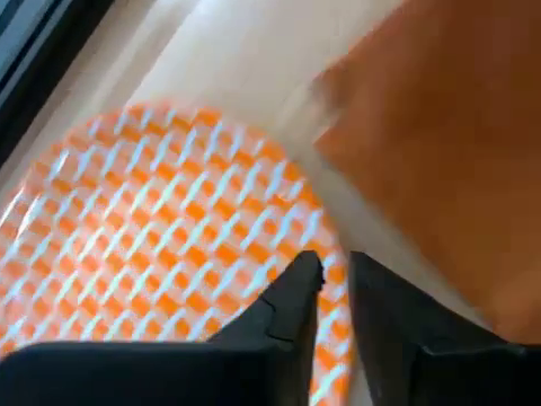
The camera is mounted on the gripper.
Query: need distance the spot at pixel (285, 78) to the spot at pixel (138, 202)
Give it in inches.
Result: Somewhere around 4.1 in.
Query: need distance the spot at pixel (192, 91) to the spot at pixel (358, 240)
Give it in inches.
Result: Somewhere around 5.0 in.
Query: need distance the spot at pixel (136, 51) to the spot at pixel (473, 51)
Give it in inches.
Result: Somewhere around 7.5 in.
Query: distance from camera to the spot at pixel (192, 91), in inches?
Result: The depth is 8.4 in.
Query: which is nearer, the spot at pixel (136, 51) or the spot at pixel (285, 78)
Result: It looks like the spot at pixel (285, 78) is nearer.
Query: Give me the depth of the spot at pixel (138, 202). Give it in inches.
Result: The camera is 8.1 in from the spot at pixel (138, 202).
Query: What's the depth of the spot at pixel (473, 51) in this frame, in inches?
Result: Close to 6.3 in.
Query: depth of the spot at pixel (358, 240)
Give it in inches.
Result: 6.7 in from the camera.
